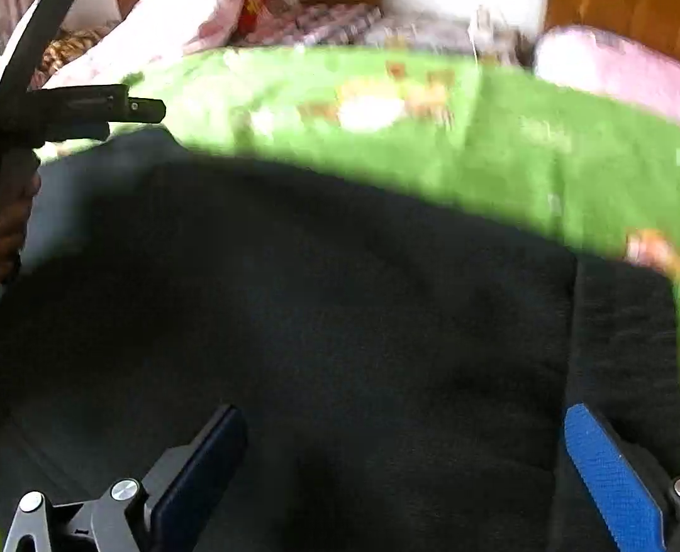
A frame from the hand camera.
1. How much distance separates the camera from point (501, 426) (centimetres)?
10.5 cm
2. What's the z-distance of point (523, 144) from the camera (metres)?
0.256 m
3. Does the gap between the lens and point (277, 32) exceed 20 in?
yes
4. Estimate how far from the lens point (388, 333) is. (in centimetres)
12.9 cm
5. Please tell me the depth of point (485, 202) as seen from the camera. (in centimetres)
21.3 cm
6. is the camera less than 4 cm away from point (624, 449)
no
